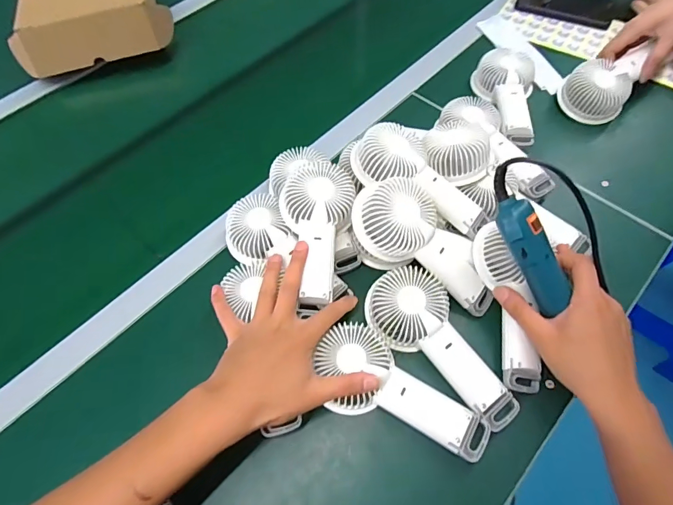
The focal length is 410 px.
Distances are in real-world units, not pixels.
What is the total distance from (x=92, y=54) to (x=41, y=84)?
97 mm

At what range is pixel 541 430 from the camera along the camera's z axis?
1.303 feet

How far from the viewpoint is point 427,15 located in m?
1.181

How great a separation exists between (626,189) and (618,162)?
0.051 meters

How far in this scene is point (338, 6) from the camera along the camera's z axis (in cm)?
103.2

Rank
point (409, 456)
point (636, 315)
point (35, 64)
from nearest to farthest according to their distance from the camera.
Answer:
1. point (409, 456)
2. point (35, 64)
3. point (636, 315)

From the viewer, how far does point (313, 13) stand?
102.6 cm

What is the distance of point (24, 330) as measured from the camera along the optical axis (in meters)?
0.636

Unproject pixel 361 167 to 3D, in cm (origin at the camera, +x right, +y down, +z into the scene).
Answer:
(2.9, -9.9, 47.3)

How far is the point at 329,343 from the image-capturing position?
16.23 inches

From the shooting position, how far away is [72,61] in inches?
25.92

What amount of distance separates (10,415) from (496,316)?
0.517 m

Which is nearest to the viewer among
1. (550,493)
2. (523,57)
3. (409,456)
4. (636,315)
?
(409,456)

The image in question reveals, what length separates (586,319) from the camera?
365 millimetres

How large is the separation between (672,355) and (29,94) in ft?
4.889

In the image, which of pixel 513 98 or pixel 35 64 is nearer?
pixel 513 98

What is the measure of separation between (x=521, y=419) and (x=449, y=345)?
0.097m

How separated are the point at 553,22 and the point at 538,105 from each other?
0.200 meters

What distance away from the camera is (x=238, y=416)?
12.80 inches

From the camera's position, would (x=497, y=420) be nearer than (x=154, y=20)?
Yes

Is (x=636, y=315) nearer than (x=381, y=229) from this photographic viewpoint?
No

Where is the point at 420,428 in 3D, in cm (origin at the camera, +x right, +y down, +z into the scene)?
(7.7, 16.2, 37.4)

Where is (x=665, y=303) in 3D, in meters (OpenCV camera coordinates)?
(1.025, 0.158, 1.265)
